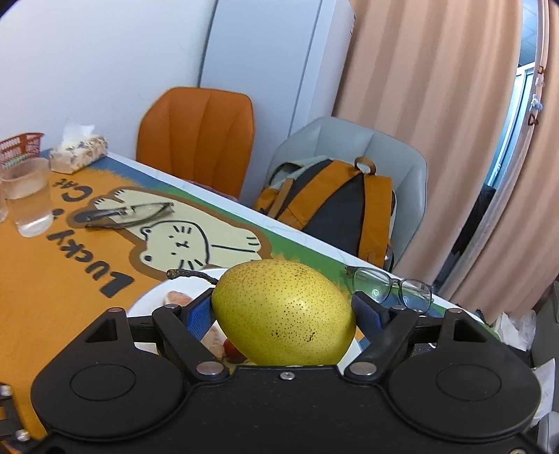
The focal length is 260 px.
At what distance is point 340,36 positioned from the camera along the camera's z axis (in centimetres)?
90.0

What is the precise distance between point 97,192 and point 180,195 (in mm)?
168

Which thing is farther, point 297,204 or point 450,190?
point 450,190

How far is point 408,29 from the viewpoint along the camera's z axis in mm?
931

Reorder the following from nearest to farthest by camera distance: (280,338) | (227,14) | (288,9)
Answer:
(280,338) < (288,9) < (227,14)

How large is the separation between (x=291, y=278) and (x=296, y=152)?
0.68 meters

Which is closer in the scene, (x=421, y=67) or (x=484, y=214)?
(x=421, y=67)

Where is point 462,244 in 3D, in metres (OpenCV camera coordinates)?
(1.067, 0.086, 1.327)

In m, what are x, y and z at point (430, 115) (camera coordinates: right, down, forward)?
(0.731, -0.585, 1.089)

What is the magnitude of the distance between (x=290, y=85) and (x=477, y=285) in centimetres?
152.5

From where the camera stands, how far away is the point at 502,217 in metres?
1.07

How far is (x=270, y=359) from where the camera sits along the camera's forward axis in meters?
0.10

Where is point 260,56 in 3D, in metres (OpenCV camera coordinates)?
(-0.107, -0.693, 0.865)

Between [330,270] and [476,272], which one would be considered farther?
[476,272]

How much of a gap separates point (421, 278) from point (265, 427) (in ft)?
5.39

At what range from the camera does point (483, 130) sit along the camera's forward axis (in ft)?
3.23

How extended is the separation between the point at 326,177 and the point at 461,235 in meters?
1.16

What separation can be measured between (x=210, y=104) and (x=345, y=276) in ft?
2.95

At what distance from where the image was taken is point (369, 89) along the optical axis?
1169mm

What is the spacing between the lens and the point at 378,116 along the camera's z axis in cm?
120.9

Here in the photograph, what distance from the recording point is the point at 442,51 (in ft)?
2.99

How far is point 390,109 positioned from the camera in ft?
3.84

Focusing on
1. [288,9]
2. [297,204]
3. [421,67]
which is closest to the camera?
[297,204]
